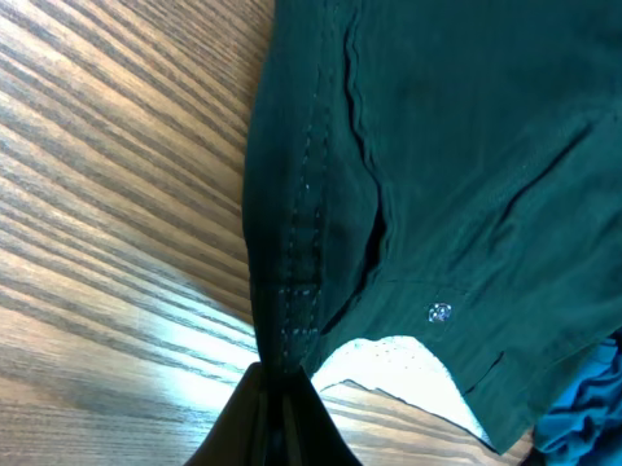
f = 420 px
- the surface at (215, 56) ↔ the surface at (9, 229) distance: 9.3 cm
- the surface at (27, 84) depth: 12.1 cm
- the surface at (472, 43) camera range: 19.6 cm
